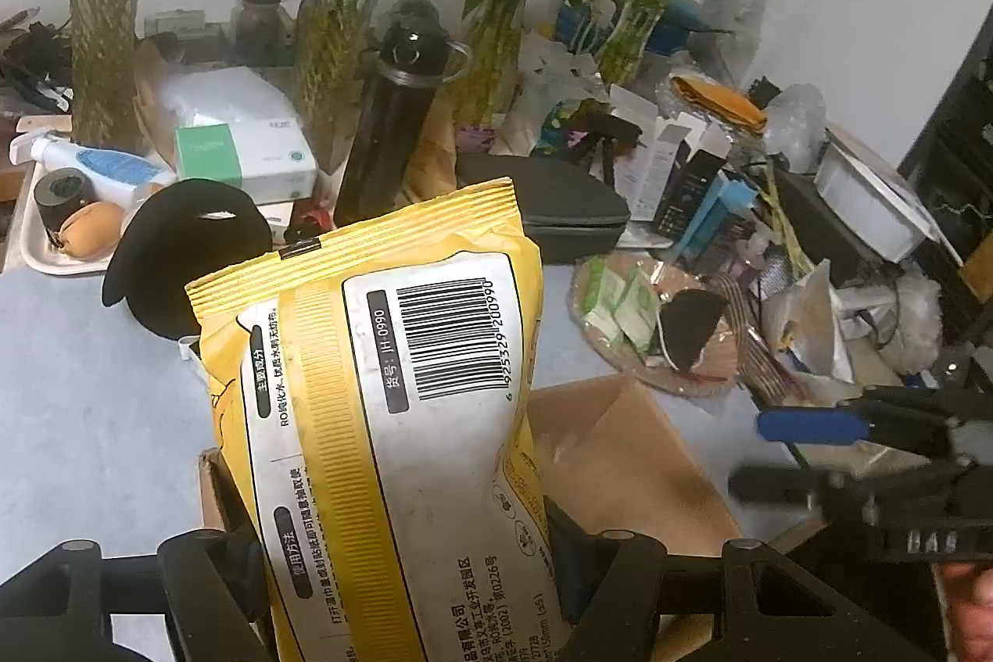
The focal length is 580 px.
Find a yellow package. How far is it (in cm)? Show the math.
Pixel: (368, 364)
Opposite edges: (236, 484), (528, 428)
Apparent size = √((528 − 236)² + (484 − 428)²) = 297 px
Actual size ≈ 5.9 cm
Depth = focal length × actual size ÷ apparent size = 580 × 5.9 ÷ 297 = 11.5 cm
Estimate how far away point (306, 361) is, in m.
0.11
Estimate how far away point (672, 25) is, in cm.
105.0
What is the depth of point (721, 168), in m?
0.69
